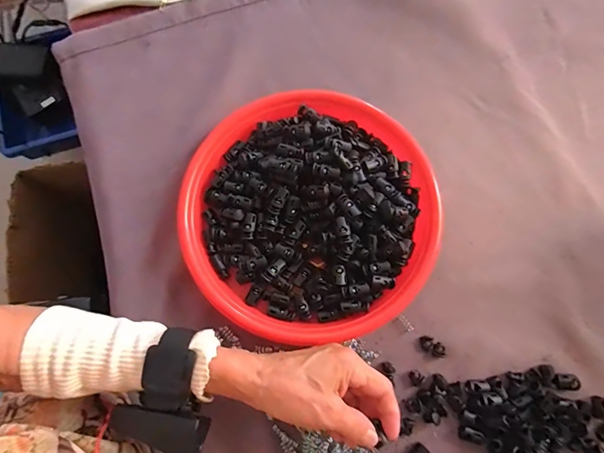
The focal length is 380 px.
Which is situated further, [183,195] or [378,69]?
[378,69]

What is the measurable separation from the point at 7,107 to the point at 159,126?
532 mm

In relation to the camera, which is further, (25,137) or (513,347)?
(25,137)

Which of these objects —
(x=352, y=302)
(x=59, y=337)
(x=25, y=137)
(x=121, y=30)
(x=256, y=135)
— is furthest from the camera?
(x=25, y=137)

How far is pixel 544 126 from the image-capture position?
0.419 metres

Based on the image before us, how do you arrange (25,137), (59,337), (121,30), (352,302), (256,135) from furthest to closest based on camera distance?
(25,137), (121,30), (256,135), (352,302), (59,337)

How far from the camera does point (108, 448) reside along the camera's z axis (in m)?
0.298

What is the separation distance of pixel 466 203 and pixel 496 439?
226 mm

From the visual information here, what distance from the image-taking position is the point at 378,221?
0.369 metres

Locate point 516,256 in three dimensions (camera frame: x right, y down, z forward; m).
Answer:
(0.218, 0.030, 0.385)

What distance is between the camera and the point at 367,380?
0.970 feet

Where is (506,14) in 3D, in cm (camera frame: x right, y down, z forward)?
(24.4, -25.4, 45.3)

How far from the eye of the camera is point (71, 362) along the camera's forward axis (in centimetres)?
27.1

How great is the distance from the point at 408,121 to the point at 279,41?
0.176 metres

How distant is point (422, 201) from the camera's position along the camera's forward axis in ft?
1.271

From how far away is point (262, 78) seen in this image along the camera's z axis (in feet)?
1.399

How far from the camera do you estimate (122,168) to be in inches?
16.72

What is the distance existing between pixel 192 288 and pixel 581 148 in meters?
0.439

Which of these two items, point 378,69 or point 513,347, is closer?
point 513,347

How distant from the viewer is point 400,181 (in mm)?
394

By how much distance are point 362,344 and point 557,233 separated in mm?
227

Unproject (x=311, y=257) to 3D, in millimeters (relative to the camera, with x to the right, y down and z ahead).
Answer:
(10, 32, 389)

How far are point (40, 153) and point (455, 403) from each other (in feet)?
2.655
